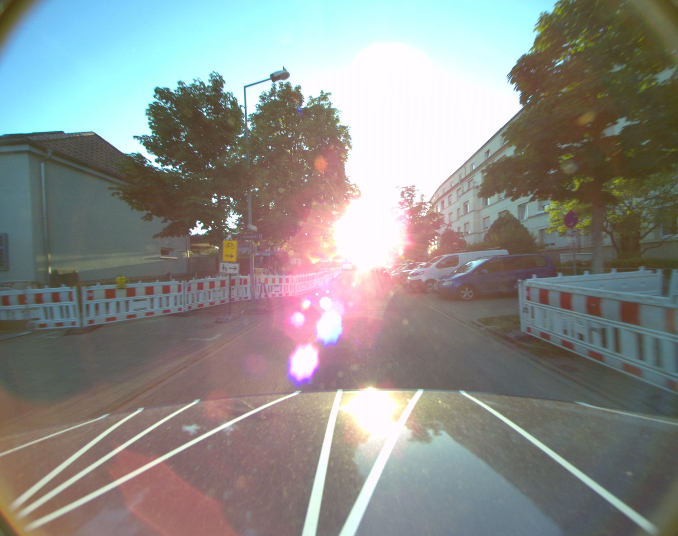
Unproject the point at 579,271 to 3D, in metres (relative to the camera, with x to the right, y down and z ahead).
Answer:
(10.71, 0.05, 10.68)

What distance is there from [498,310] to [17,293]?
1401 centimetres

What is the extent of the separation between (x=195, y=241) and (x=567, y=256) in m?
26.7

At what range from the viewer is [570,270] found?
1125cm

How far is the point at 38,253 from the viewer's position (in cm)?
883

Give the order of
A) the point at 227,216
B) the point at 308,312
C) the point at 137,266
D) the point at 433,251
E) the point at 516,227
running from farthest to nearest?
the point at 433,251
the point at 516,227
the point at 137,266
the point at 227,216
the point at 308,312

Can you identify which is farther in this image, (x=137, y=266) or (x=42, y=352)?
(x=137, y=266)

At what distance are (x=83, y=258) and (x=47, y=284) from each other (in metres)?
1.72

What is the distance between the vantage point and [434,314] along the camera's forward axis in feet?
24.6

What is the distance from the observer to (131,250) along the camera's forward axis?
41.3 ft

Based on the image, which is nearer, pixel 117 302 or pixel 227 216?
pixel 117 302

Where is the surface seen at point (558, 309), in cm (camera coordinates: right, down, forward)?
(328, 59, 359)

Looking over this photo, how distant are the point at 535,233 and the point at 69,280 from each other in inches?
1047

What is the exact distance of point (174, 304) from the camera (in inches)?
398

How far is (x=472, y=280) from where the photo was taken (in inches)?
344

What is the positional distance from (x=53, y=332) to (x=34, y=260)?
222 inches

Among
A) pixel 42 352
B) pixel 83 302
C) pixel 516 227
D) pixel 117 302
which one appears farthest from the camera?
pixel 516 227

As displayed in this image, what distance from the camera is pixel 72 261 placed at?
9.92m

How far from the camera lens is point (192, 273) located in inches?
669

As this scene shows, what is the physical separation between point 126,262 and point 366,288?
525 inches

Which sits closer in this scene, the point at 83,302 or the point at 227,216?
the point at 83,302

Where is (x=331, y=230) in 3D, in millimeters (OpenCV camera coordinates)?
(-827, -3841, 22910)

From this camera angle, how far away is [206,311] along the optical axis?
8.30 meters
